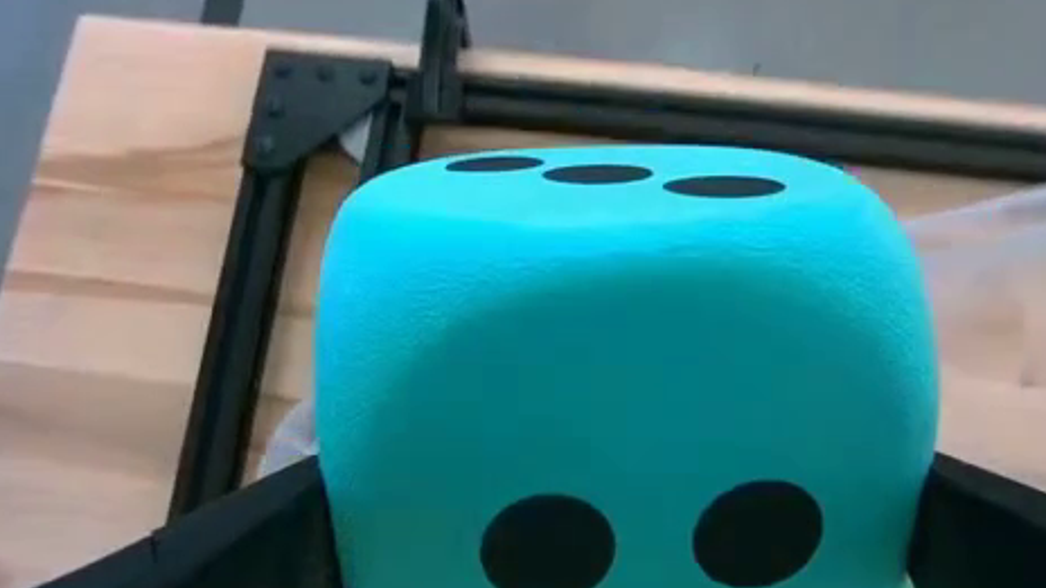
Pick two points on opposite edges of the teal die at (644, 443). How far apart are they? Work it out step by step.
Actual size ≈ 7.3 cm
Opposite edges: (321, 443), (932, 443)
Size in the image = 932 - 321 = 611 px
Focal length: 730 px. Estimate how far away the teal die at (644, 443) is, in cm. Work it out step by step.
Depth = focal length · actual size / size in the image = 730 · 7.3 / 611 = 8.7 cm
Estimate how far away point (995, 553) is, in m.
0.083
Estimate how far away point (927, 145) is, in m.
0.331
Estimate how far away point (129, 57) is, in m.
0.363
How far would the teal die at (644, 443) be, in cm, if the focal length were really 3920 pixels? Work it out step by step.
Depth = focal length · actual size / size in the image = 3920 · 7.3 / 611 = 46.8 cm
